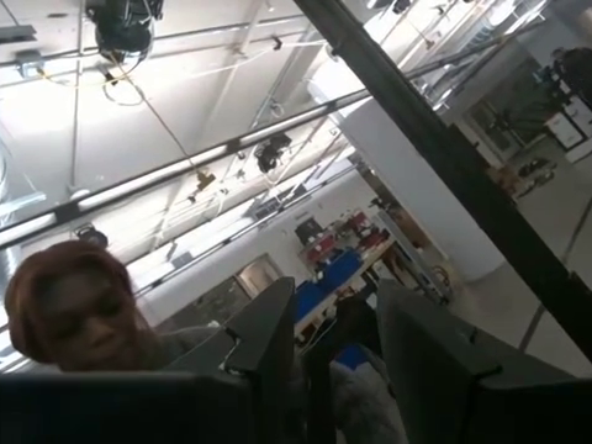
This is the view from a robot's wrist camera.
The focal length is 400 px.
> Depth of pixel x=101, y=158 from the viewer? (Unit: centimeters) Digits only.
332.4
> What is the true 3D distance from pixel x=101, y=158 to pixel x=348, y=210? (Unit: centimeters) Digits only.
314.2
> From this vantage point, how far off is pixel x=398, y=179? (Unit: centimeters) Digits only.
433.5
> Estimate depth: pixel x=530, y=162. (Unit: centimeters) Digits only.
483.2
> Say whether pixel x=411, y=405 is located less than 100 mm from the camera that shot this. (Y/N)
Y
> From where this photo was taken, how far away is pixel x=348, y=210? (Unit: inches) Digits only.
212.9
